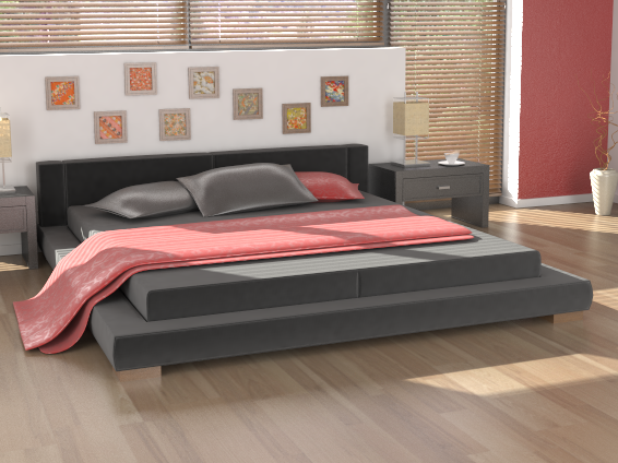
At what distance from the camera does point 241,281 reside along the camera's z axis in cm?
397

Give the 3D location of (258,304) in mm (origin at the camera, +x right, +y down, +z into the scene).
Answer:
(-211, 298, 4010)

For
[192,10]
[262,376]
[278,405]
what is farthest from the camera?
[192,10]

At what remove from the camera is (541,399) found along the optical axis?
355cm

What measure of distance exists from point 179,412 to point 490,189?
14.8 ft

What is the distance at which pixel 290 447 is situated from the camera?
314 cm

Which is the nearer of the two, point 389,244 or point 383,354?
point 383,354

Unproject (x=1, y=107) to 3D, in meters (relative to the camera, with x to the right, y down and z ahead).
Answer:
(-1.83, -0.74, 5.65)

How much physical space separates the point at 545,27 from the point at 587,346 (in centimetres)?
362

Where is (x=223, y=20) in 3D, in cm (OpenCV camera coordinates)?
(-57, -141, 636)

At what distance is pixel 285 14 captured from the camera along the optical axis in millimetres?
6518

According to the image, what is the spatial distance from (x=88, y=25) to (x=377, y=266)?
2.89 meters

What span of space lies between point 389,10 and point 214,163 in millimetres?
1816

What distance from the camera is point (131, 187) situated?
5.43 m

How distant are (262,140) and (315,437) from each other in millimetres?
3377

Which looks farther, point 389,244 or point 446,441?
point 389,244

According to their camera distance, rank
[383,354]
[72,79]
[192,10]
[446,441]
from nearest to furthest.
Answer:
[446,441], [383,354], [72,79], [192,10]

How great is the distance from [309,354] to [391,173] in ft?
8.21

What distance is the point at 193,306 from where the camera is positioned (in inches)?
154

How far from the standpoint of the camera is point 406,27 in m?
6.89

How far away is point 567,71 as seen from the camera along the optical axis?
23.8ft

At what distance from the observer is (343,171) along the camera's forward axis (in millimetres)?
6386

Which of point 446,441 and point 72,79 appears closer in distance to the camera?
point 446,441
